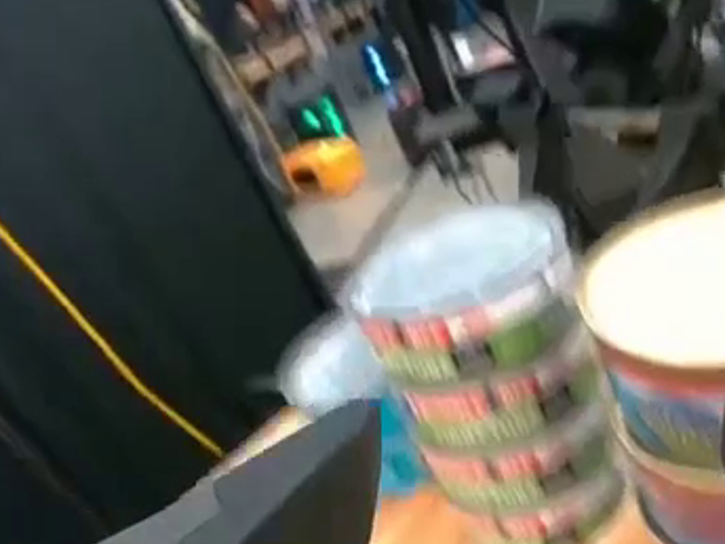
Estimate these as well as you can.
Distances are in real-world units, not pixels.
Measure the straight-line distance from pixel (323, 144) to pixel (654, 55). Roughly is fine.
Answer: 17 ft
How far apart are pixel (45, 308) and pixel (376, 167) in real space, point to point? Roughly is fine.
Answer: 11 ft
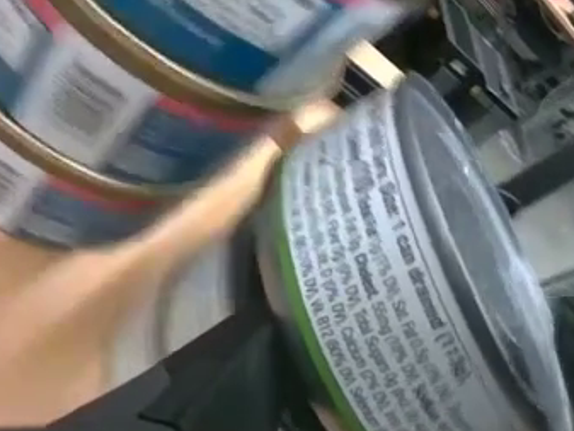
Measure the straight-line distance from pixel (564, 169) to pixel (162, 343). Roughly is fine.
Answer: 7 ft
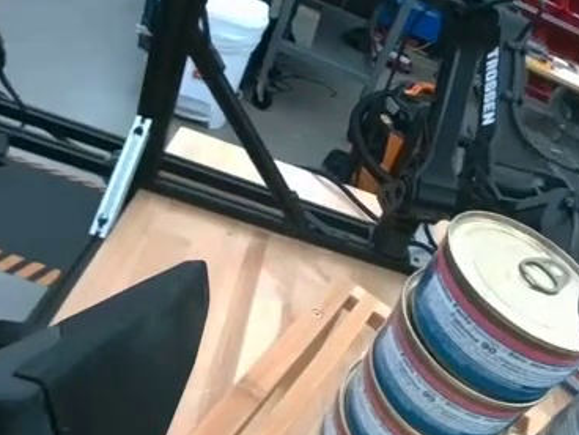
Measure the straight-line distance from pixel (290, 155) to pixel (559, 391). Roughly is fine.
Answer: 7 ft
